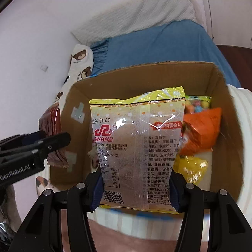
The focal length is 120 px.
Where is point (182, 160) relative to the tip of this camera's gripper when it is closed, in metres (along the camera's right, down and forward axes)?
(0.086, 0.016, 0.054)

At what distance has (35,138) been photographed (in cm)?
14.5

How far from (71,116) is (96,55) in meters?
1.147

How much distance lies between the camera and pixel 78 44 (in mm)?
1066

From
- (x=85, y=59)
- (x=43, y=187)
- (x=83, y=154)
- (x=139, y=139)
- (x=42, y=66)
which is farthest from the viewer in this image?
(x=85, y=59)

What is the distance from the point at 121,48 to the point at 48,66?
0.730m

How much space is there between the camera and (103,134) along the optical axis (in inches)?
3.62

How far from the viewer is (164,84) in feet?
0.754

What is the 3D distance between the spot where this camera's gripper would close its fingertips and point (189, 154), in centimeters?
11.4

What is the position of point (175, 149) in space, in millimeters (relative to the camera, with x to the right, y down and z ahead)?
(35, 17, 80)

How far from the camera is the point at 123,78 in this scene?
0.236m

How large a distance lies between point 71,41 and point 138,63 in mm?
1011

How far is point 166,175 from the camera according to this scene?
84mm

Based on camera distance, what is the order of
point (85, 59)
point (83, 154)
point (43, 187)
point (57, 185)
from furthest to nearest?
point (85, 59)
point (43, 187)
point (83, 154)
point (57, 185)

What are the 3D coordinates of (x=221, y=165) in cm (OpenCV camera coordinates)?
(16.5, 6.8, 15.0)

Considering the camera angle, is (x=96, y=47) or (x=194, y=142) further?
(x=96, y=47)

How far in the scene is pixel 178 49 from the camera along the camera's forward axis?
68.5 centimetres

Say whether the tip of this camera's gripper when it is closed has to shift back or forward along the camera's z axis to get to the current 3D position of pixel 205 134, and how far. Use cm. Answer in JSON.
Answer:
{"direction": "forward", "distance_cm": 2.7}

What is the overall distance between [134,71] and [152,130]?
6.77 inches

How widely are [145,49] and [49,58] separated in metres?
0.924

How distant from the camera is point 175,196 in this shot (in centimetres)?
6.9

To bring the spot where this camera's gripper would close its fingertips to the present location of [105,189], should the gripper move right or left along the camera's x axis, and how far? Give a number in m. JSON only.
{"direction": "left", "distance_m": 0.029}

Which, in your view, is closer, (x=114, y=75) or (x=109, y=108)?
(x=109, y=108)

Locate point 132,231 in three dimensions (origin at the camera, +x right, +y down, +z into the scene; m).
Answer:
(0.010, 0.252, 0.206)

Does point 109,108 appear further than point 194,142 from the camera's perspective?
No

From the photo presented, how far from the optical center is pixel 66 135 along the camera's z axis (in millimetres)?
143
